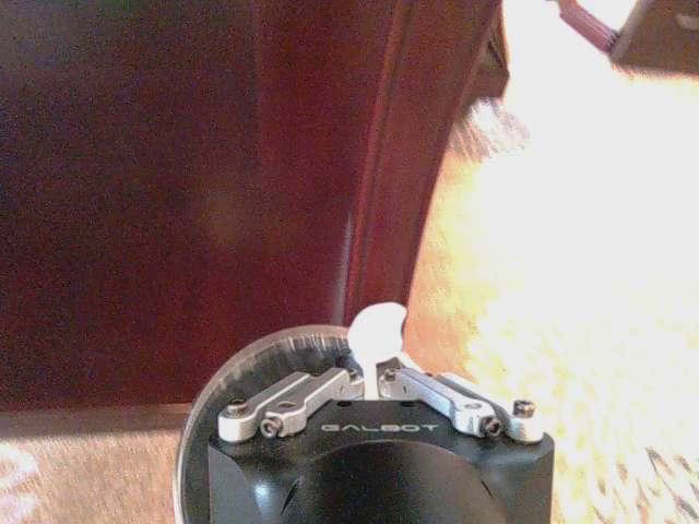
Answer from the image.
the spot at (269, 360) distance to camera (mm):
377
